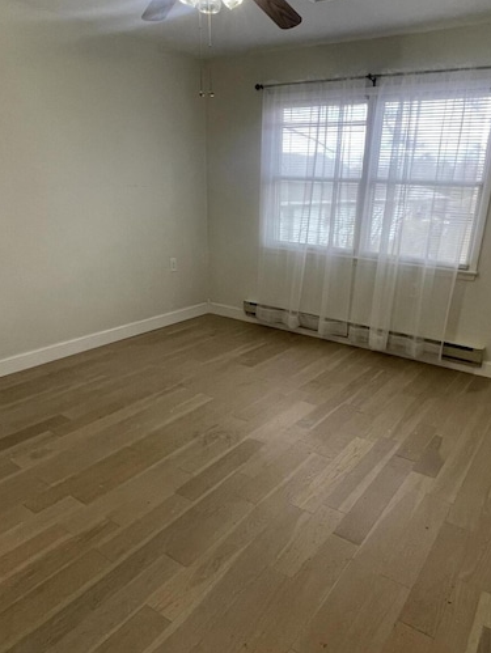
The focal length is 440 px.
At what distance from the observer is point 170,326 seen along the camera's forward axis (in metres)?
4.52

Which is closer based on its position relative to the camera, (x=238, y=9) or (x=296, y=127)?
(x=238, y=9)

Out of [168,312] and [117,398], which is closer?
[117,398]

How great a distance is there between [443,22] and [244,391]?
2792 mm

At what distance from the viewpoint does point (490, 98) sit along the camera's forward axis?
2.98m

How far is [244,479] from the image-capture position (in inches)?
84.3

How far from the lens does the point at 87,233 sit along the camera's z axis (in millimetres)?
3767

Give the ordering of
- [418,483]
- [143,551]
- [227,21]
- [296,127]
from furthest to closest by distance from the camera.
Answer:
[296,127], [227,21], [418,483], [143,551]

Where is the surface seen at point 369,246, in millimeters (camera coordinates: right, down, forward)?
(1039, -630, 3652)

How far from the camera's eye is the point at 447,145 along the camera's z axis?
3.15 meters

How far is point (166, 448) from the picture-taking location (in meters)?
2.41

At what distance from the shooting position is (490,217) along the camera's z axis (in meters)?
3.12

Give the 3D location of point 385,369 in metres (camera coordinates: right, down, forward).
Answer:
(1.13, 0.37, 3.45)

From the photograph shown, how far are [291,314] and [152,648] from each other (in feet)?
10.4

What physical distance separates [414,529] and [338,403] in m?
1.17

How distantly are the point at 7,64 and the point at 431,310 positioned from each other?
11.0 ft

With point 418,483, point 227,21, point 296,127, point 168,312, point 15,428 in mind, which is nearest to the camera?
point 418,483

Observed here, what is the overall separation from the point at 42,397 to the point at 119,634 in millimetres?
1972

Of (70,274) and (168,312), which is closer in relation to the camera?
(70,274)

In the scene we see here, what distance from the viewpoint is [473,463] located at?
2.26 meters

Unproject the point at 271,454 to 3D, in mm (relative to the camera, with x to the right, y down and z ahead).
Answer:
(150, 711, 2346)

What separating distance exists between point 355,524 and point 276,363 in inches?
72.3

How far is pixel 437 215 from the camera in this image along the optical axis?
3277mm
